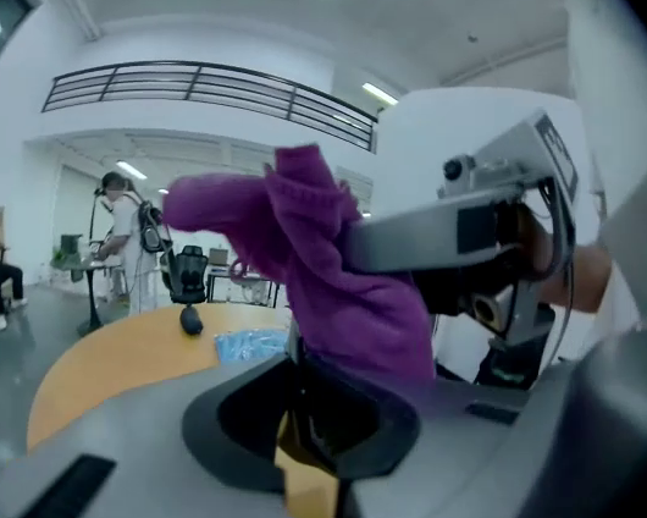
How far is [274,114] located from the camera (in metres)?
2.244

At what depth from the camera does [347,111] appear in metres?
2.750

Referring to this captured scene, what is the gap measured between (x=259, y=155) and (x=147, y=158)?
239.1 cm

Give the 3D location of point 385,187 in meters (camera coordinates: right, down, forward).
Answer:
(0.957, -1.085, 2.710)

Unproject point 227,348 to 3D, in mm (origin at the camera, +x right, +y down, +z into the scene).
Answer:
(-260, 252, 436)

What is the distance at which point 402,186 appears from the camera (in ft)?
7.852

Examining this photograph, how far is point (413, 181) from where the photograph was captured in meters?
2.227

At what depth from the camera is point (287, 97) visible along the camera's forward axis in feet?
7.438

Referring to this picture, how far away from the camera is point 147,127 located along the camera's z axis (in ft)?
4.505

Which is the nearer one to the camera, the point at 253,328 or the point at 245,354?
the point at 245,354

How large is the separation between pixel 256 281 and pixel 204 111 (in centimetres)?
241.5

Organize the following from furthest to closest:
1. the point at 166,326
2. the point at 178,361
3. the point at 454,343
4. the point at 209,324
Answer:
the point at 454,343, the point at 209,324, the point at 166,326, the point at 178,361

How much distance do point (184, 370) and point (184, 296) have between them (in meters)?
2.467

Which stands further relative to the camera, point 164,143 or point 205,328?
point 164,143

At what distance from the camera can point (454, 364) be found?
1428 millimetres

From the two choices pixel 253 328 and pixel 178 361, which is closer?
pixel 178 361

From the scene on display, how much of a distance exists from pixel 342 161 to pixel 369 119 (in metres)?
1.281

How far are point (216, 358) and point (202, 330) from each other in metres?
0.172

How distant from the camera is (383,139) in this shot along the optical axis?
2764 millimetres

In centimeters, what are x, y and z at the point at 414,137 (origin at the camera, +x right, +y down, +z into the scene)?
(127.6, -163.5, 217.9)

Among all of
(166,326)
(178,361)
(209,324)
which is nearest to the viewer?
(178,361)

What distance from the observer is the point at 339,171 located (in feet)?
9.123

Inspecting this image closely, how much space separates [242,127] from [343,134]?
1652mm
